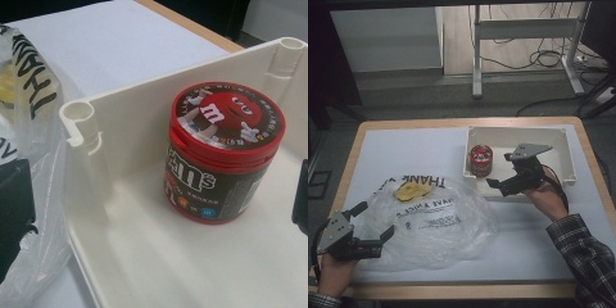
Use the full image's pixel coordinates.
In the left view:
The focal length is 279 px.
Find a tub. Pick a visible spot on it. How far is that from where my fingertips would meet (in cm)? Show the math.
Where the fingertips would meet: at (161, 175), depth ≈ 11.2 cm
Tub: at (223, 150), depth ≈ 14.0 cm
Forward = object depth - fingertip depth = 14.0 - 11.2 = 2.8 cm
Right of the fingertips ≈ 3.4 cm
Down from the fingertips ≈ -1.0 cm
Total distance = sqrt(forward^2 + right^2 + down^2) = sqrt(2.8^2 + 3.4^2 + (-1.0)^2) = 4.5 cm
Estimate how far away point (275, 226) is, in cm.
19.2
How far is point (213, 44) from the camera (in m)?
0.38
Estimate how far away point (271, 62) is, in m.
0.22
